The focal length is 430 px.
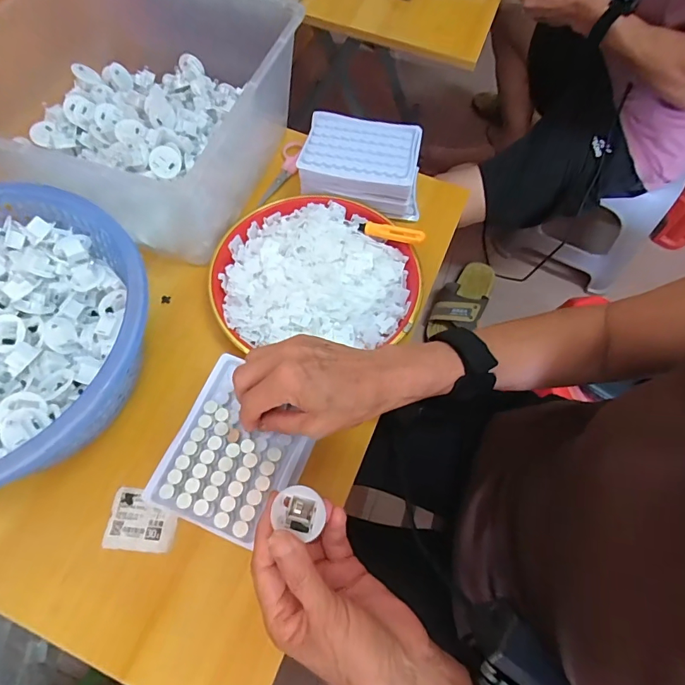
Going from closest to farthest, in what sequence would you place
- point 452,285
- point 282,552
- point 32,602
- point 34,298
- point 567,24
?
point 282,552 < point 32,602 < point 34,298 < point 567,24 < point 452,285

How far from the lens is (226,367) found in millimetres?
371

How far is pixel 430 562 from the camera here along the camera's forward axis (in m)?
0.417

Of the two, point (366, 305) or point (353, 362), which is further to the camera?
point (366, 305)

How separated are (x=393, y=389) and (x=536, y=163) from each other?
715 millimetres

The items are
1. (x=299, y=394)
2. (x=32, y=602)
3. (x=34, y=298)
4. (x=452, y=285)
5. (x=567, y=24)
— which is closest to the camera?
(x=299, y=394)

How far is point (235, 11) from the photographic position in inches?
19.69

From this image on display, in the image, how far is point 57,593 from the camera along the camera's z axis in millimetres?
344

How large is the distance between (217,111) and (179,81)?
0.258 ft

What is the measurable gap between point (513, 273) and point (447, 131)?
0.524 meters

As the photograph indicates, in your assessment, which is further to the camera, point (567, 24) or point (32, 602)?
point (567, 24)

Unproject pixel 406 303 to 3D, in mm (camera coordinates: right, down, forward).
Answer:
(68, -41, 460)

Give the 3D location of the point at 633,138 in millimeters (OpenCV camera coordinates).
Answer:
(495, -347, 737)

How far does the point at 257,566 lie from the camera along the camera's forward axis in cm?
26.0

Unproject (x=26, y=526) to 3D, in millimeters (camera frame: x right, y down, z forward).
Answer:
(-264, 153, 362)

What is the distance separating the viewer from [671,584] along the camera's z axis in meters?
0.200

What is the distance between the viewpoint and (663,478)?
217 millimetres

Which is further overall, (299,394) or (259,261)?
(259,261)

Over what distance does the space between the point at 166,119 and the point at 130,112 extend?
4.5 cm

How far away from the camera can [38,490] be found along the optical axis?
0.376 meters

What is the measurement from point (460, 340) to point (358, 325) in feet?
0.422

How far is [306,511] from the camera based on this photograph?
271mm

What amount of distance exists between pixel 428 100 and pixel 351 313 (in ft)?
3.369
